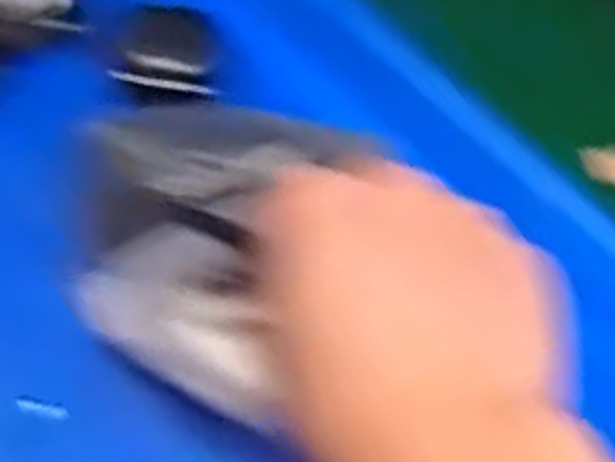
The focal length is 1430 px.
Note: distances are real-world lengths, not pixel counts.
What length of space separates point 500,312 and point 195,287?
0.12 metres

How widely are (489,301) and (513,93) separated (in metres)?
0.27

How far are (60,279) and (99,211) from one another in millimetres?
24

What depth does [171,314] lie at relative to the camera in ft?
1.50

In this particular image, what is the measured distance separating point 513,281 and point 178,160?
0.439 ft

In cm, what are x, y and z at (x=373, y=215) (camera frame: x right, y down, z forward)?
(1.8, -0.4, 38.5)

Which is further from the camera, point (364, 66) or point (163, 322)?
point (364, 66)

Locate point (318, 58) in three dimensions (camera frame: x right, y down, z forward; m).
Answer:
(0.004, -0.064, 0.524)

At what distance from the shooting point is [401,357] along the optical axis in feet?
1.24

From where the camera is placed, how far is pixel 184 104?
1.627 ft

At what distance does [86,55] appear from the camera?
52.1 cm

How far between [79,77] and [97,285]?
0.09 meters

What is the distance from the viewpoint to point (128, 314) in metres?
0.46

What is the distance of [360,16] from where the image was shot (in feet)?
1.74

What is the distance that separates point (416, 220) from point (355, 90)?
12.8cm

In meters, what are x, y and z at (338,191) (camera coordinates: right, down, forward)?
(0.008, -0.011, 0.385)

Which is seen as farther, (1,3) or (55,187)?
(1,3)

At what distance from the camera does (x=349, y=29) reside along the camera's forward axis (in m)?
0.53

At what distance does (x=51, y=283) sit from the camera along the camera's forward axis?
1.504 feet

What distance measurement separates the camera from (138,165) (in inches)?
18.41
